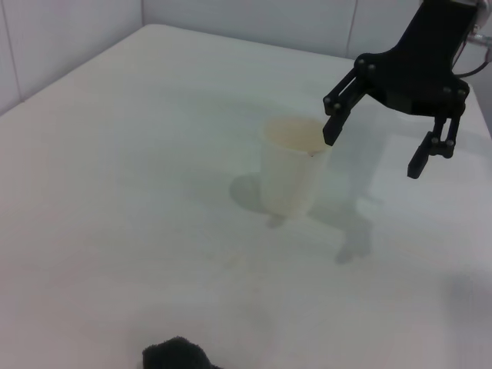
Query: Need to know how long the pale cup is before moving on.
Result: 10.0 cm or so.
Query: For my lab report, what is the width of the pale cup?
Result: About 5.9 cm, judging by the image.
Query: Give the depth of the pale cup relative to the camera.
Result: Around 41.5 cm.
